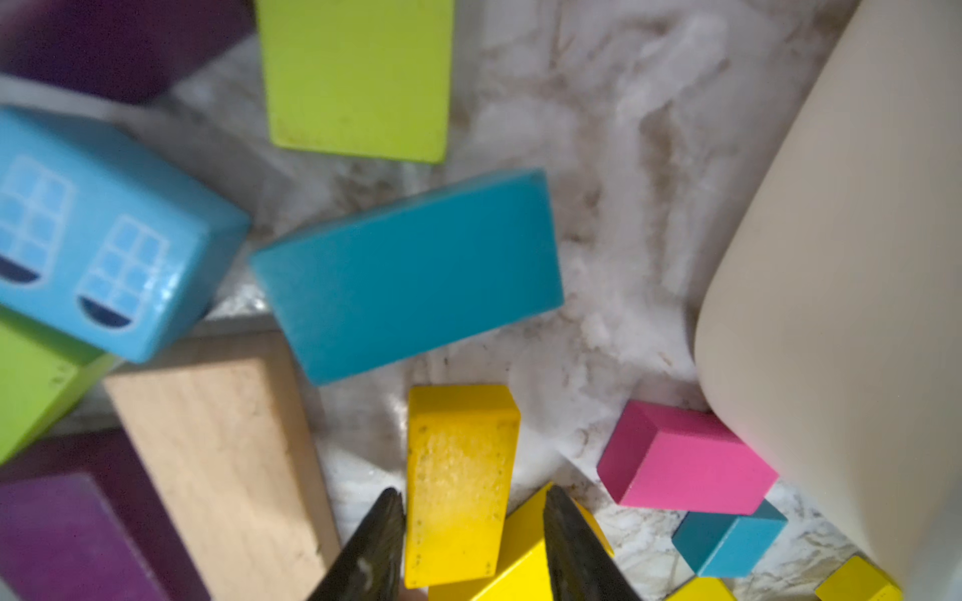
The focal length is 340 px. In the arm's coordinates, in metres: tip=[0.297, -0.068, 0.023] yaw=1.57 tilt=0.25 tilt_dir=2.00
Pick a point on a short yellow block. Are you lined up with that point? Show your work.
Short yellow block: at (457, 484)
Spot straight below the gripper: (475, 504)
Error right in the image ≈ -0.005 m
Error up in the image ≈ 0.012 m
Image right, in the arm's axes = (cos(yaw), sin(yaw)) = (cos(1.57), sin(1.57)) = (0.001, 1.000)
Image up, in the arm's axes = (-sin(yaw), cos(yaw)) = (-1.000, 0.001)
Move = error right × image right + error up × image up = -0.005 × (0.001, 1.000) + 0.012 × (-1.000, 0.001) = (-0.012, -0.005) m
Goal = tip + move = (0.297, -0.068) + (-0.012, -0.005) = (0.285, -0.073) m
Distance to move = √((-0.012)² + (-0.005)²) = 0.013 m
Lined up (within 0.02 m)? 0.013 < 0.02, so yes
